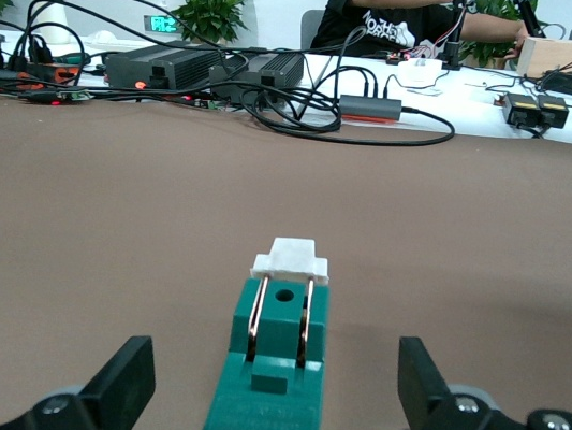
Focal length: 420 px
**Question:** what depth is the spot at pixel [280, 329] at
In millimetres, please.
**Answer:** 179 millimetres.

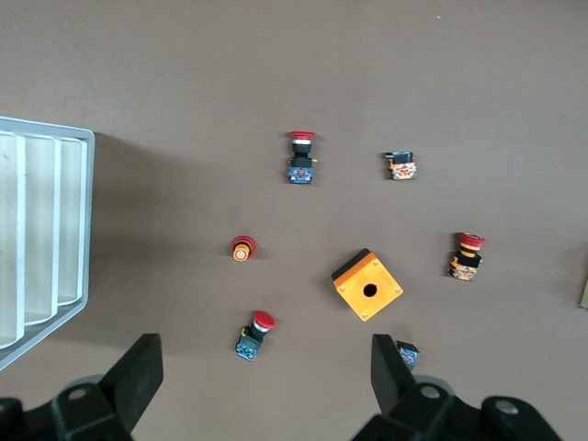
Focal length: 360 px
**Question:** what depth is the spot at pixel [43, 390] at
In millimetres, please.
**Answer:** 613 millimetres.

